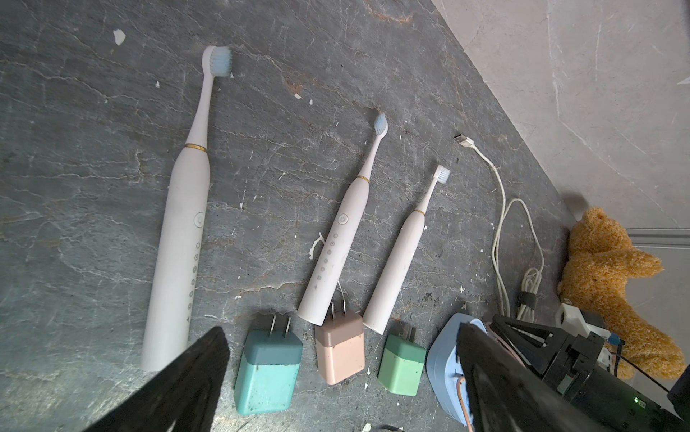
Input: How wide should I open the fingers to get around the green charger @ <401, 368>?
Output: 0.043 metres
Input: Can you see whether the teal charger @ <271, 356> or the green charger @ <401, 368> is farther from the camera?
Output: the green charger
